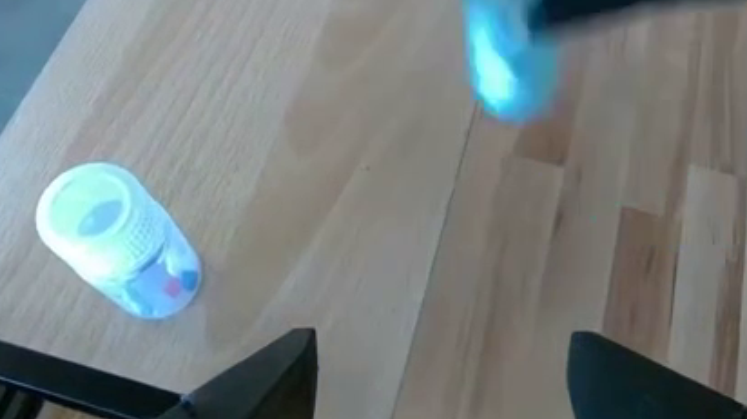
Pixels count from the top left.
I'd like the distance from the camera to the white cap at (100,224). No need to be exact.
17cm

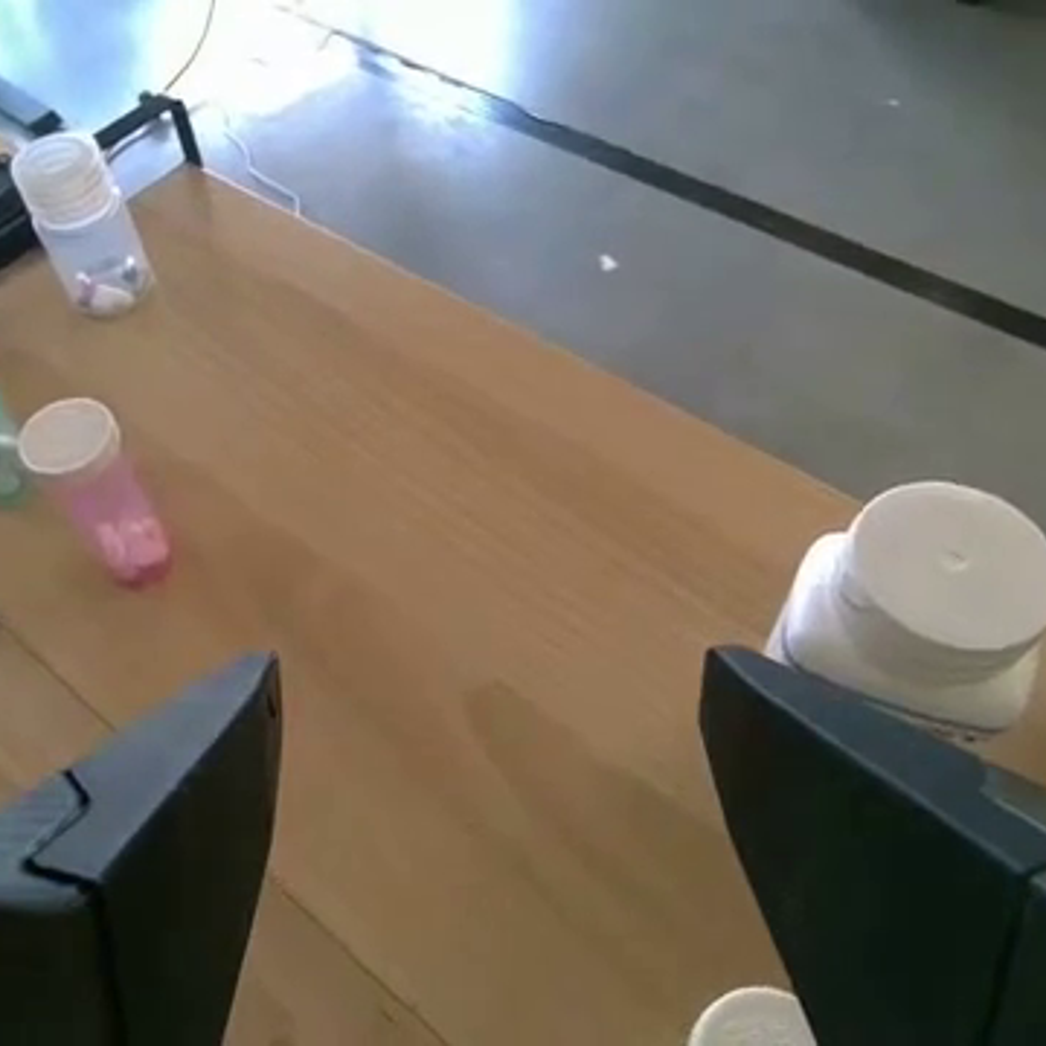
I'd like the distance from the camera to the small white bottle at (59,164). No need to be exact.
32cm

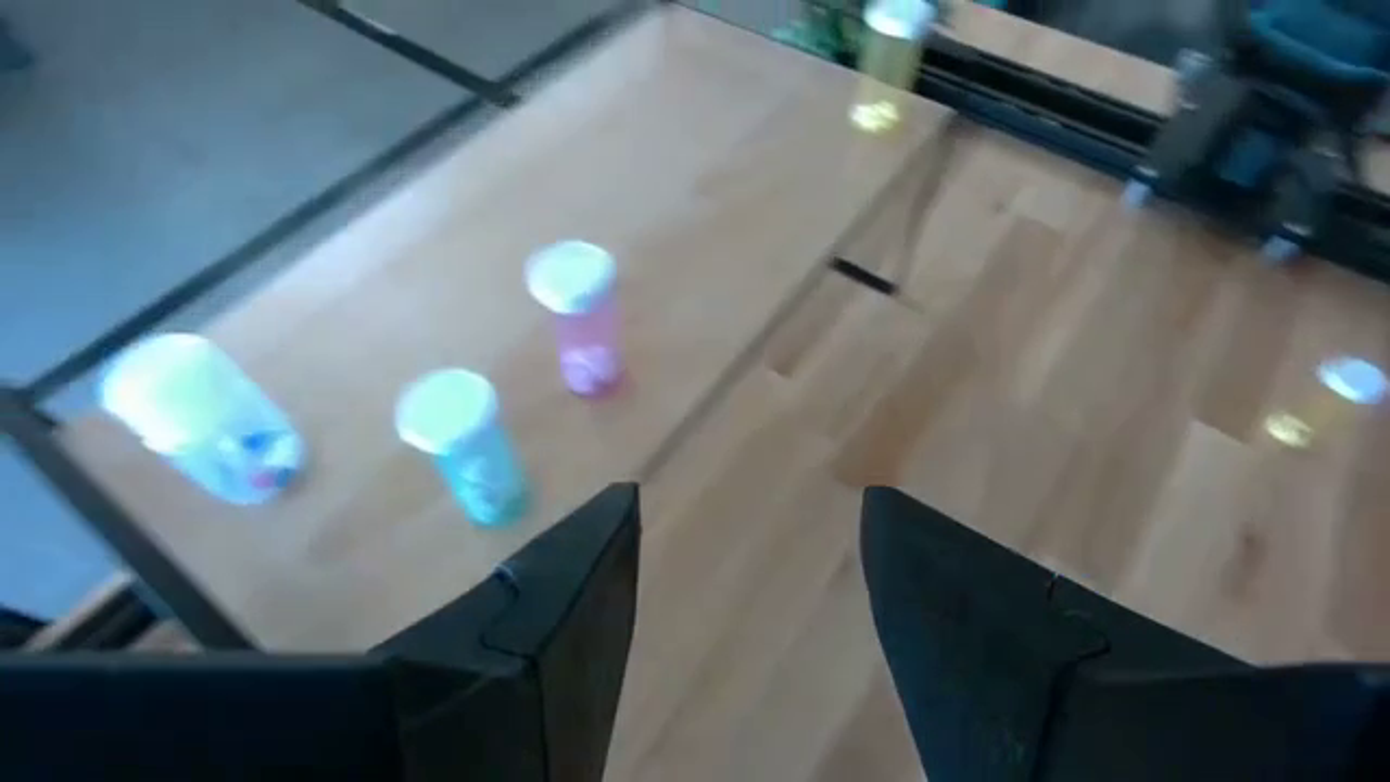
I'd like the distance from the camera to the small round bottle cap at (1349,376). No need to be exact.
39cm

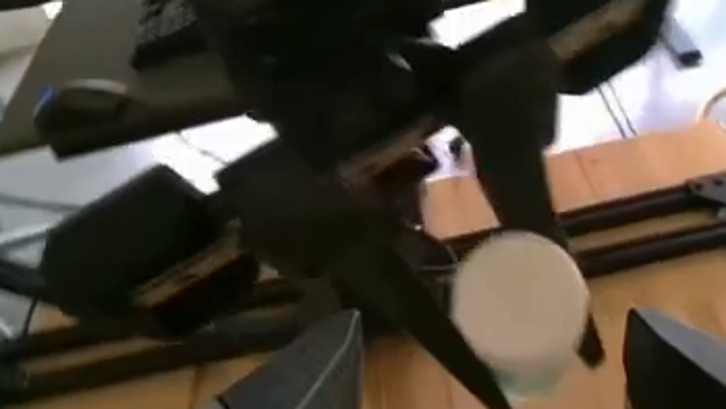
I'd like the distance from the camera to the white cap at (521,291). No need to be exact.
13cm

